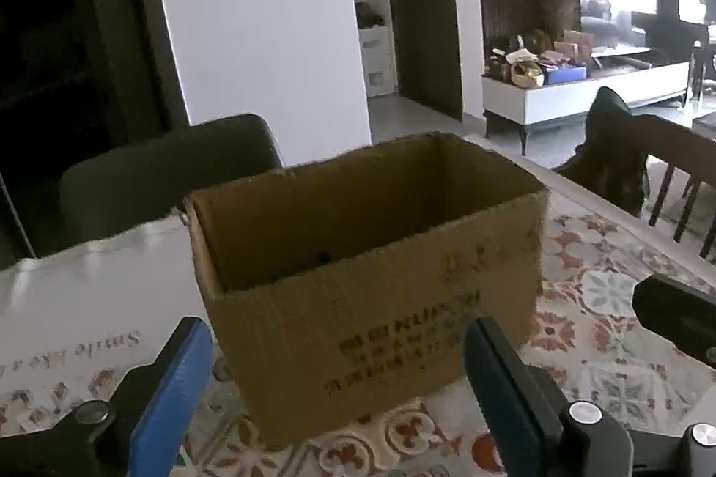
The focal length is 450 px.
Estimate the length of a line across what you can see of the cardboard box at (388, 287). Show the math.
Real size ≈ 20.3 cm
Edge pixels: (344, 155), (423, 392)
Apparent size = √((423 − 344)² + (392 − 155)²) = 250 px
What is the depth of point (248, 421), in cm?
32.8
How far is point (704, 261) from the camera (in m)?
0.39
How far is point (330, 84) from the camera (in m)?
1.47
